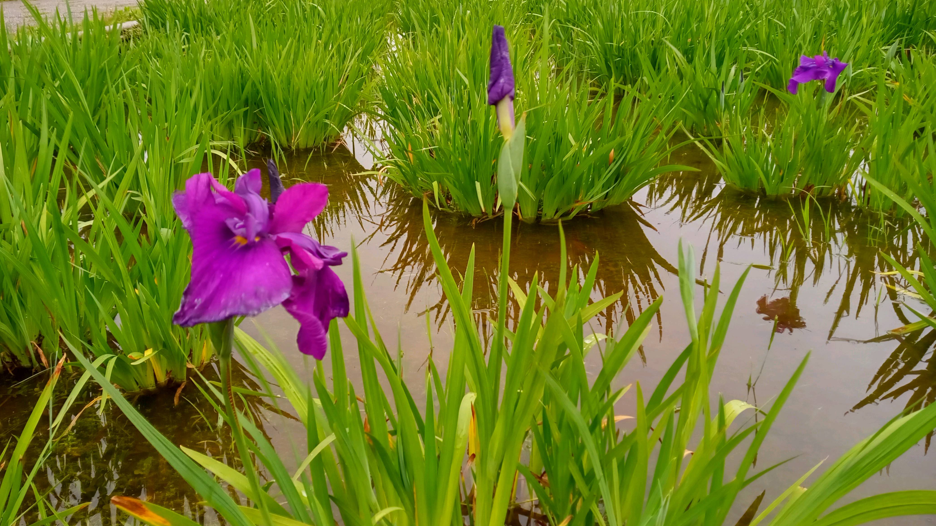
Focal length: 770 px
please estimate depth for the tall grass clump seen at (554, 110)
Roughly 183cm from the viewpoint.
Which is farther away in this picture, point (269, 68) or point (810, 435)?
Farther: point (269, 68)
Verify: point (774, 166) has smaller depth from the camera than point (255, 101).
Yes.
